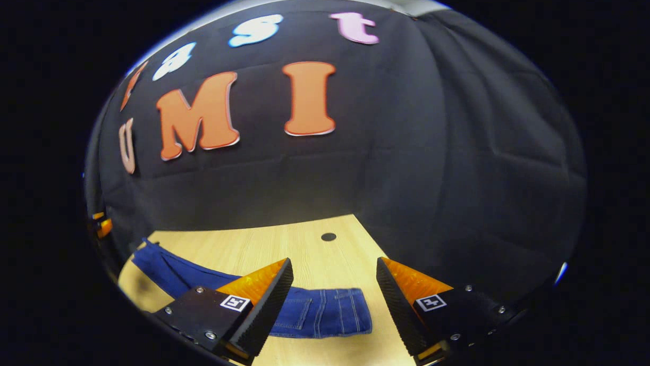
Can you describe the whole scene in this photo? A wide-angle view shows a two-fingered gripper with black and orange jaws over a light wooden table with a dark blue denim garment on it. Behind the table hangs a black cloth with colourful letters on it, including a large orange M and I. The corners of the image are dark.
Say the depth of the spot at pixel column 339, row 137. Roughly is fine. 22 inches
How far back from the lens is the table at column 288, row 243? Roughly is fine. 20 inches
Pick the nearer of the spot at pixel column 247, row 216 and the spot at pixel column 336, row 61. the spot at pixel column 336, row 61
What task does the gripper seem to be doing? It seems to be getting ready to handle, and perhaps fold, a piece of clothing.
